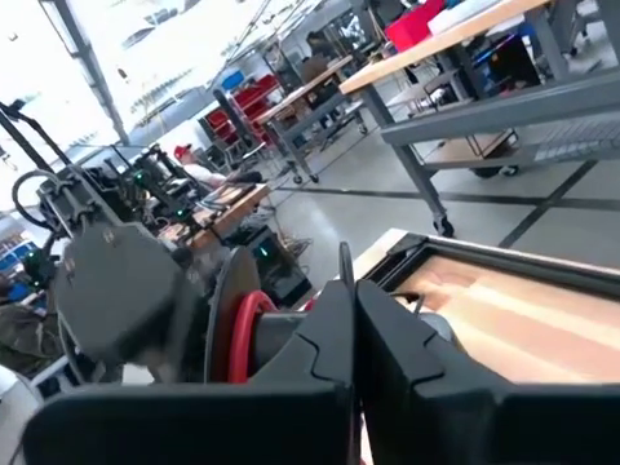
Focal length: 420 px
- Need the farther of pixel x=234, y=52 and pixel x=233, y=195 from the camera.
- Pixel x=234, y=52
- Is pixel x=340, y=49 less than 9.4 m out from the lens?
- Yep
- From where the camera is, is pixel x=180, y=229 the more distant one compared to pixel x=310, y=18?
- Nope
